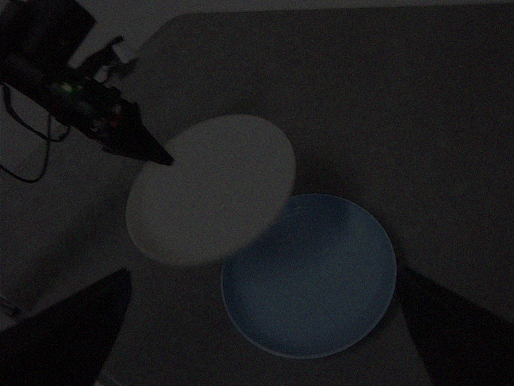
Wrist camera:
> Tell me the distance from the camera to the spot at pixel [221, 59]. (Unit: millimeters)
771
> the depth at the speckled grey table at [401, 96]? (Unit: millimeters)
555
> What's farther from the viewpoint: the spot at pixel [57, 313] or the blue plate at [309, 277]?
blue plate at [309, 277]
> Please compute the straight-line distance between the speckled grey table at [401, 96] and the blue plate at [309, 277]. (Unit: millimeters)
321
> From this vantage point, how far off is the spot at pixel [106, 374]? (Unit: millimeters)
429
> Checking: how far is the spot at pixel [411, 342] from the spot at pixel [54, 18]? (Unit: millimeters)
464
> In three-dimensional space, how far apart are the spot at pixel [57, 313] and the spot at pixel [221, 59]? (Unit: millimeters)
749
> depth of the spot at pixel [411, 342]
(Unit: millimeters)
356
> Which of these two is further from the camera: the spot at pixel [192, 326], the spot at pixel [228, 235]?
spot at pixel [192, 326]
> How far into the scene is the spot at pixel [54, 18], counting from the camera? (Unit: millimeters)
345
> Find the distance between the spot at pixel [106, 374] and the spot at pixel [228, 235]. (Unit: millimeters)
241
